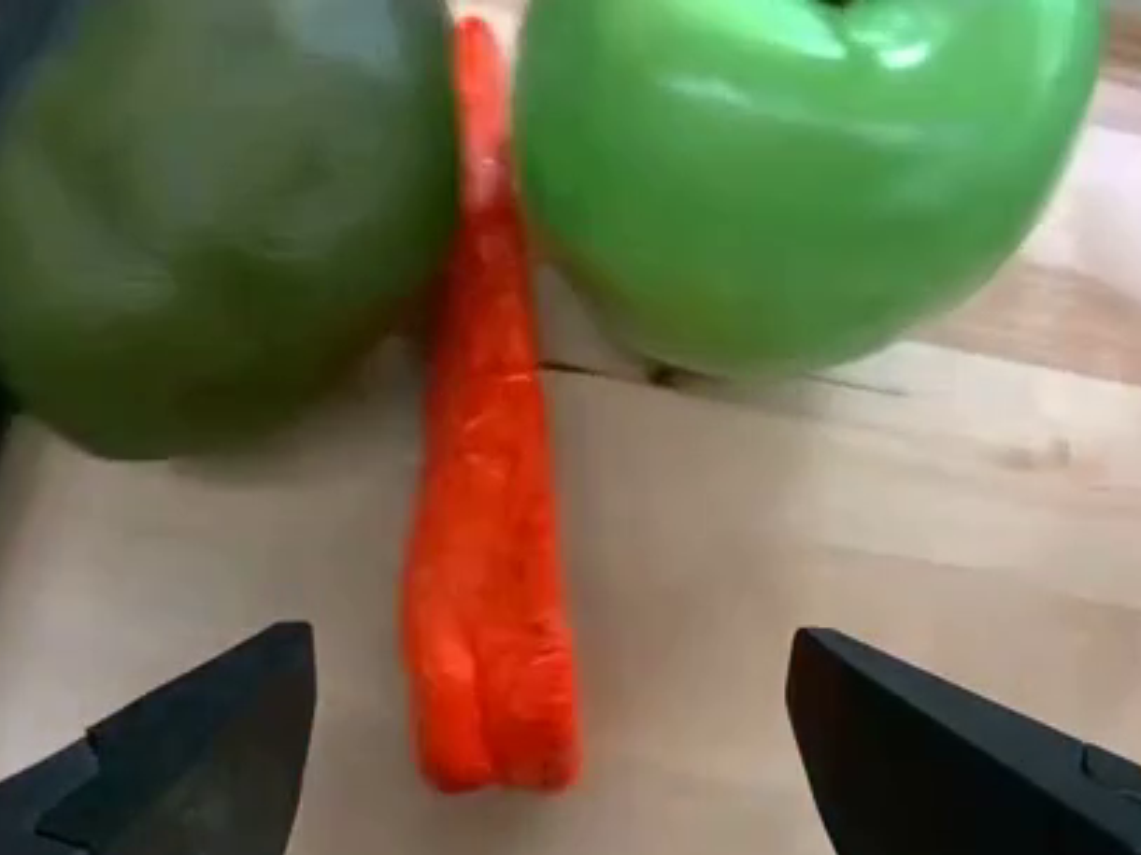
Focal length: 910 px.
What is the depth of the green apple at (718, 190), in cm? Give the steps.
Actual size ≈ 7.4 cm
Edges: (522, 190), (1052, 190)
Size in pixels = 1052 − 522 = 530 px
Distance from the camera = focal length × actual size ÷ size in pixels = 910 × 7.4 ÷ 530 = 12.7 cm
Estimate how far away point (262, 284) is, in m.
0.126
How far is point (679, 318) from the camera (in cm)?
13.8
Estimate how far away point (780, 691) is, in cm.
16.5
